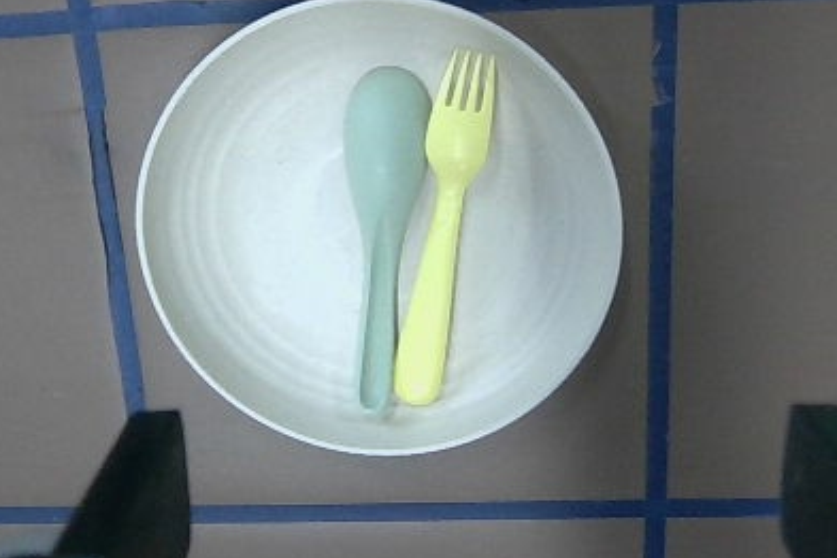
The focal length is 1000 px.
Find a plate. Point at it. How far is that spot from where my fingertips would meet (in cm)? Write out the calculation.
Where the fingertips would meet: at (482, 434), depth ≈ 15.9 cm
Plate: at (250, 237), depth ≈ 43.7 cm
Ahead = object depth − fingertip depth = 43.7 − 15.9 = 27.8 cm
Right of the fingertips ≈ -8.2 cm
Down from the fingertips ≈ -1.9 cm
Straight-line distance = √(ahead² + right² + down²) = √(27.8² + (-8.2)² + (-1.9)²) = 29.0 cm
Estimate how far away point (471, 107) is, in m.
0.402
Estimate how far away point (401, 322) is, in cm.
44.4
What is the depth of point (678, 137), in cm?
41.8
